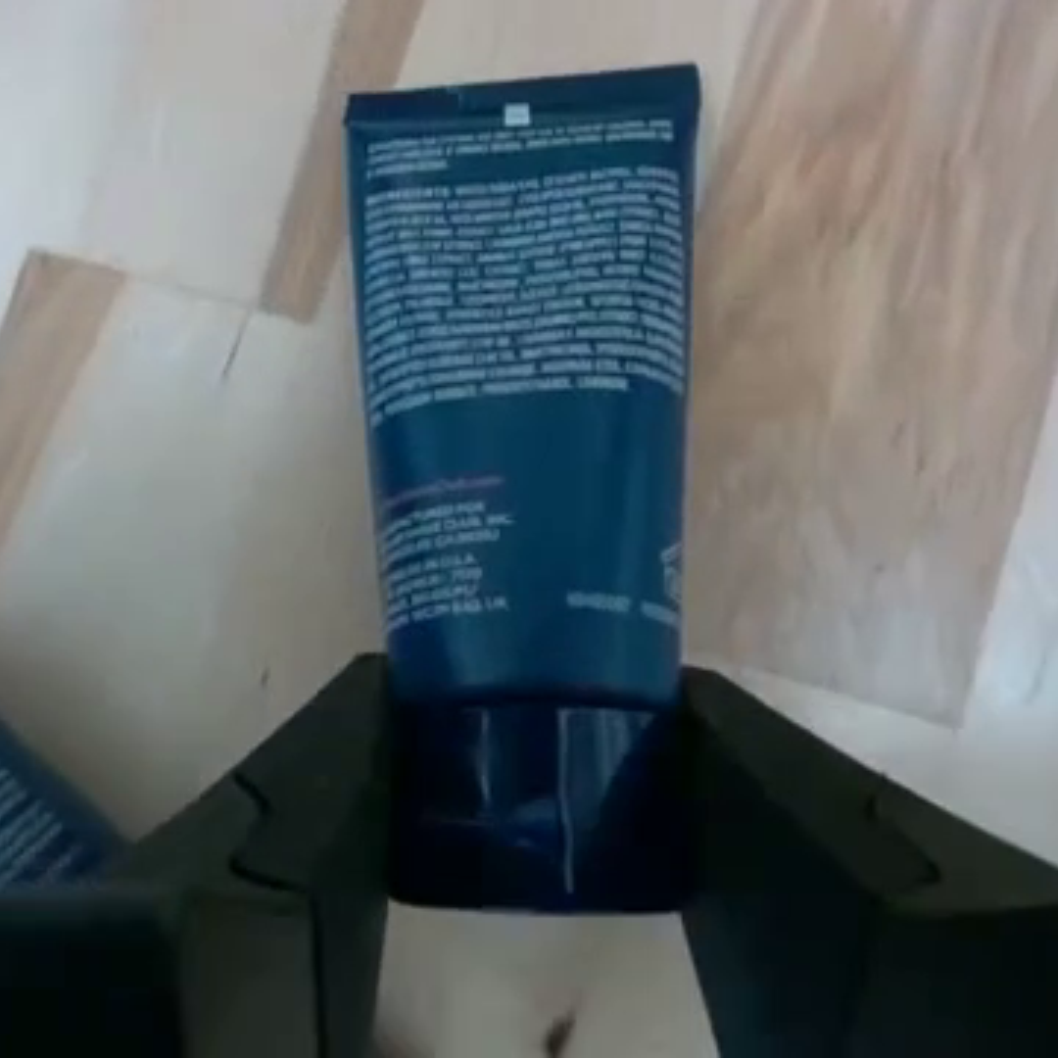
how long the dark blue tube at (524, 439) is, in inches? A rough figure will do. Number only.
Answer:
4
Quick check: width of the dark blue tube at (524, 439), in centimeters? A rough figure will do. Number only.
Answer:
3
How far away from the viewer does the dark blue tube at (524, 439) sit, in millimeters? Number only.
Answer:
97
